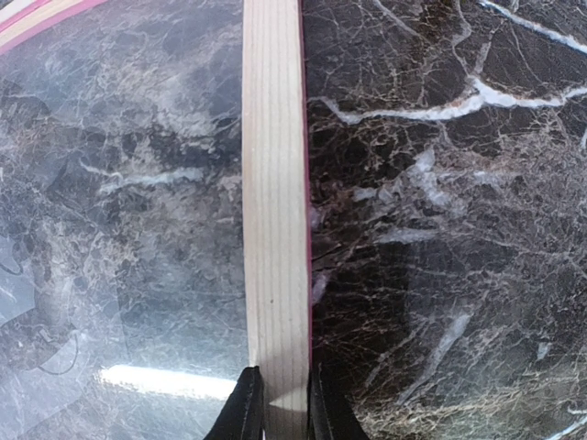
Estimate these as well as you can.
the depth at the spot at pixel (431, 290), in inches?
3.8

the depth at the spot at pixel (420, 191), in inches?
3.8

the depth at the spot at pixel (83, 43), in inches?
4.5

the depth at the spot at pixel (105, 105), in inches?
4.4

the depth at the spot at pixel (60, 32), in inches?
4.6

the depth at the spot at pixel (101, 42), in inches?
4.4

